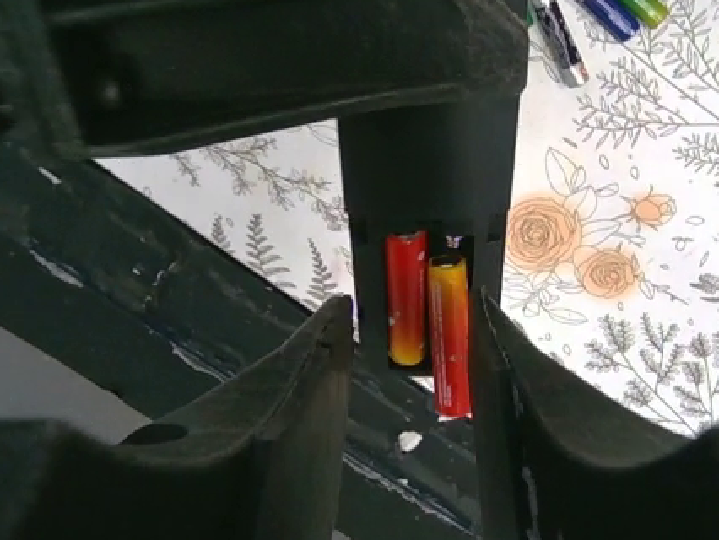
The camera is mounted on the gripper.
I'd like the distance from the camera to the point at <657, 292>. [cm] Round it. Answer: ~32 centimeters
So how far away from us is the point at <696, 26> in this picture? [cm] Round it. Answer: ~26 centimeters
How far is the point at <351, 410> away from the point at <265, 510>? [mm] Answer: ~323 millimeters
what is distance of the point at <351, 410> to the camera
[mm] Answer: ~387 millimeters
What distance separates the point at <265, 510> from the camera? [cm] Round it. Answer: ~7 centimeters
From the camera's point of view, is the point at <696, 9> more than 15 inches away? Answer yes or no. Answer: No
